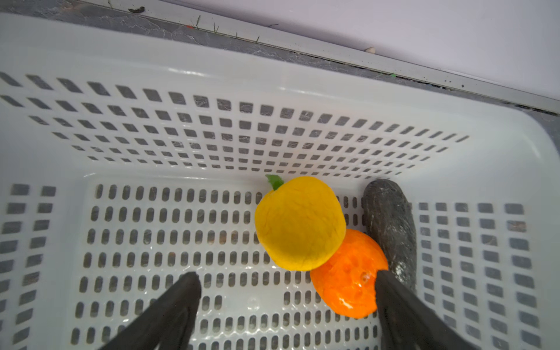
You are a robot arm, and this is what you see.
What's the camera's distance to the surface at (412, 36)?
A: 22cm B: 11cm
A: 22cm
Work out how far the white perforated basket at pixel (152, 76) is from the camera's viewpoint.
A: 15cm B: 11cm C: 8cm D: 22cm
C: 8cm
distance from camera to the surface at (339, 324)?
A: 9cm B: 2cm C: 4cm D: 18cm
D: 18cm
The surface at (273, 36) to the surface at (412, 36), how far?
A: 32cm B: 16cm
B: 16cm
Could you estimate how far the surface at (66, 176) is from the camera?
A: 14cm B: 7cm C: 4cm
A: 14cm
